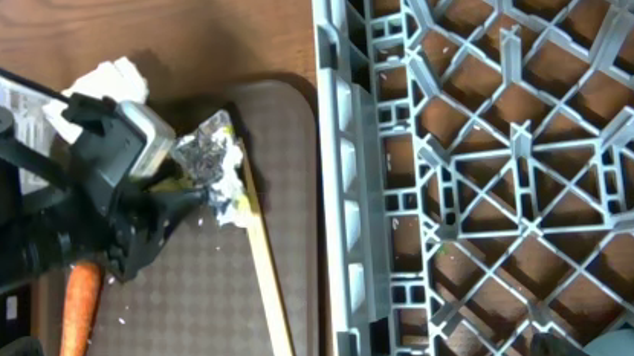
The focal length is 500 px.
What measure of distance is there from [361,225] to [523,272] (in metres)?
0.118

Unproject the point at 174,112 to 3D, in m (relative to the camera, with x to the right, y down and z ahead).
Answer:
(-0.135, -0.062, 0.468)

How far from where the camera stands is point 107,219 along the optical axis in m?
0.351

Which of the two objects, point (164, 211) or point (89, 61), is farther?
point (89, 61)

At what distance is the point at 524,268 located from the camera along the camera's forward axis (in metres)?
0.343

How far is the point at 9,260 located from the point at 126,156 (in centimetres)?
9.8

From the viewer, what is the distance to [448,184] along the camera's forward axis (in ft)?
1.167

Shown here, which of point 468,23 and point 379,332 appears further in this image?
point 468,23

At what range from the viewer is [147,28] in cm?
50.0

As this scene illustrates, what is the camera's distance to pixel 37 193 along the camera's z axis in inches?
13.10

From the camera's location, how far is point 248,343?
413 millimetres

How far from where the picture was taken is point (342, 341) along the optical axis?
0.288 metres

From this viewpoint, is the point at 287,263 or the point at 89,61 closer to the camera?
the point at 287,263

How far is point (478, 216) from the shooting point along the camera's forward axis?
0.351 metres

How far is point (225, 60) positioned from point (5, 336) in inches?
14.20

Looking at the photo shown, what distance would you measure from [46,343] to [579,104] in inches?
20.94

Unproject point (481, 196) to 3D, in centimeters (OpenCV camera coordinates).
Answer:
(11.2, 1.3, 34.4)

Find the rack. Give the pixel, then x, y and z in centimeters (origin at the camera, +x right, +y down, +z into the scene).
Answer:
[497, 153], at (12.3, -1.6, 34.6)
